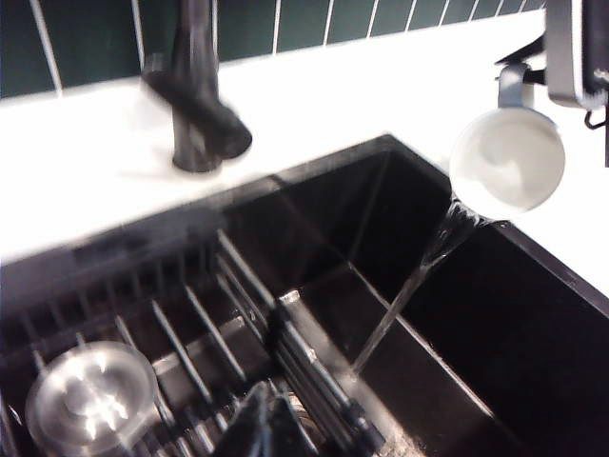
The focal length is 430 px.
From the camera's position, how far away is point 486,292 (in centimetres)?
47.0

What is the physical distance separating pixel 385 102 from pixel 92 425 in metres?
0.499

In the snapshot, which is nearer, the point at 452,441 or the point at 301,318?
the point at 452,441

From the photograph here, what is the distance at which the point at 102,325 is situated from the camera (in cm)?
36.6

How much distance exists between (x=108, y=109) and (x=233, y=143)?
15.3cm

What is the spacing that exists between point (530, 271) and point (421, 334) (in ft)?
0.622

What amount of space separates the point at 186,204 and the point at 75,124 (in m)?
0.132

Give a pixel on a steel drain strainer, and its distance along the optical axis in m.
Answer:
[90, 400], 0.309 m

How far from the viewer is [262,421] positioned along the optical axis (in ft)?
0.272

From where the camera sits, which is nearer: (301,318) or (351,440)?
(351,440)

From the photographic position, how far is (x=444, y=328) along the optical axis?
21.12 inches

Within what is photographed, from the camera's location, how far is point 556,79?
0.288 metres

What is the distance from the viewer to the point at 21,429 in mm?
300

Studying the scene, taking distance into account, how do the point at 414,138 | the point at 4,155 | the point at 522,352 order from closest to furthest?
the point at 4,155 < the point at 522,352 < the point at 414,138

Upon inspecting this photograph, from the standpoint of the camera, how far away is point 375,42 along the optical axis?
0.595 metres

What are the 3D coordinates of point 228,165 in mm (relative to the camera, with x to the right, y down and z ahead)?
(-86, -67, 446)

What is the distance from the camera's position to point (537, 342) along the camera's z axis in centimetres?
44.3

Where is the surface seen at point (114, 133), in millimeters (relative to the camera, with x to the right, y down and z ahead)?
(-195, -95, 429)

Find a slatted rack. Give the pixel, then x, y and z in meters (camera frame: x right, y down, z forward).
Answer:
(191, 333), at (-0.107, 0.092, 0.384)
